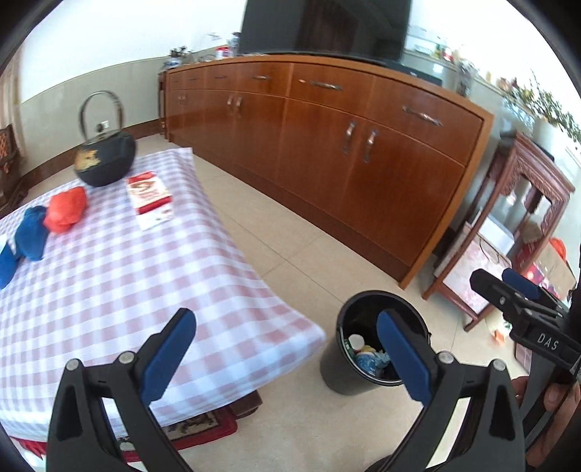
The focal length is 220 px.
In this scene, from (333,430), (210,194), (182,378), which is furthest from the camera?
(210,194)

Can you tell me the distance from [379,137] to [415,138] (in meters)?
0.13

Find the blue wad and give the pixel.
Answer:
(30, 232)

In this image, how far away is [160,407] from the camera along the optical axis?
4.73 inches

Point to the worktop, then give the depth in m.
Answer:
(109, 261), 0.201 m

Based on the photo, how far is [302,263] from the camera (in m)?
0.88

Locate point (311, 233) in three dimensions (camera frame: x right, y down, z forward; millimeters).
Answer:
(124, -64, 1020)

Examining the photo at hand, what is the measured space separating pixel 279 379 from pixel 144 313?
49.2 centimetres

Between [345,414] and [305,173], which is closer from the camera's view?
[345,414]

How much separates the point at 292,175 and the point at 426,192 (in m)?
0.61

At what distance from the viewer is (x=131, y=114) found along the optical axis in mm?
1700

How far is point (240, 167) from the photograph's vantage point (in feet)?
4.11

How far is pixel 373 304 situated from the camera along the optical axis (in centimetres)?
51.8

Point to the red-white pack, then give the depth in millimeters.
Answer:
(149, 197), 240 millimeters

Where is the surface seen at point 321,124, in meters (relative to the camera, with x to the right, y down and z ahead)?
(0.150, -0.486, 0.776)

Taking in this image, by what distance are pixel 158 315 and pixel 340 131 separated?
0.82m

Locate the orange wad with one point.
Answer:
(65, 208)

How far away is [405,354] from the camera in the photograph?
0.07 m

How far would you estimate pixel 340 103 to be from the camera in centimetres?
67.8

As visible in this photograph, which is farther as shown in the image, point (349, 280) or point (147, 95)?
point (147, 95)

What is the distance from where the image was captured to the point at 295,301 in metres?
0.74
